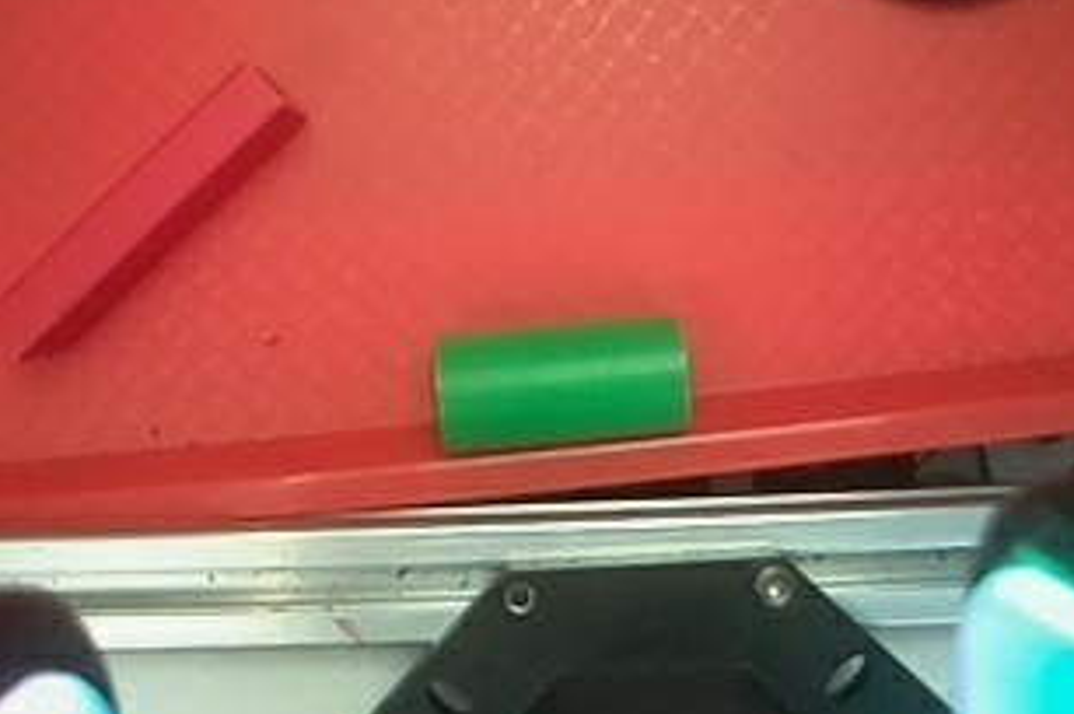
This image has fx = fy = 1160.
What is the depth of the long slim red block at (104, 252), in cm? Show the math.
Real size ≈ 9.0 cm
Endpoints: (7, 344), (278, 90)
Apparent size = √((278 − 7)² + (344 − 90)²) = 371 px
Distance from the camera = focal length × real size / apparent size = 1160 × 9.0 / 371 = 28.1 cm
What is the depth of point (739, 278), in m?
0.302
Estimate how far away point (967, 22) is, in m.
0.307
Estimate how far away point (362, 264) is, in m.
0.299
